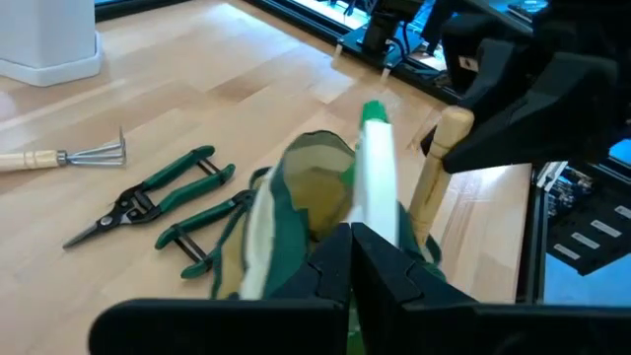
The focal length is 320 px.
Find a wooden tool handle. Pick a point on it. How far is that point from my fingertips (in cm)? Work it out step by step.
Where the fingertips would meet: pixel (347, 236), depth ≈ 11.0 cm
Wooden tool handle: pixel (456, 119), depth ≈ 16.7 cm
Forward = object depth - fingertip depth = 16.7 - 11.0 = 5.7 cm
Right of the fingertips ≈ 6.3 cm
Down from the fingertips ≈ -5.1 cm
Distance = sqrt(forward^2 + right^2 + down^2) = sqrt(5.7^2 + 6.3^2 + (-5.1)^2) = 9.9 cm
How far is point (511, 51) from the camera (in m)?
0.182
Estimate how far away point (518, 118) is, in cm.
15.9
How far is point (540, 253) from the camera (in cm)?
39.8
